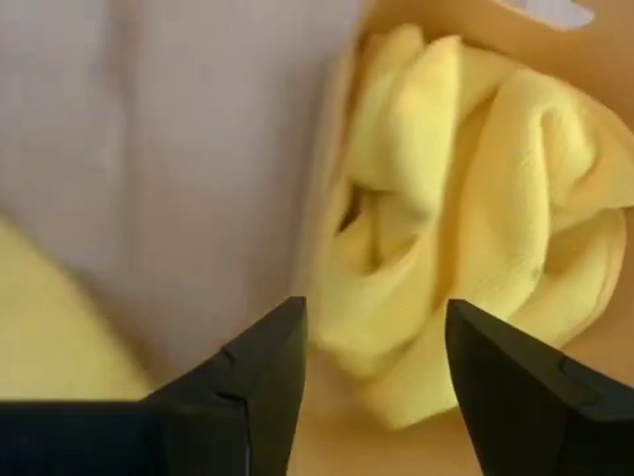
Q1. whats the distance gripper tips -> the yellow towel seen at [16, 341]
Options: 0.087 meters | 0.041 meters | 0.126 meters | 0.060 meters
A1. 0.126 meters

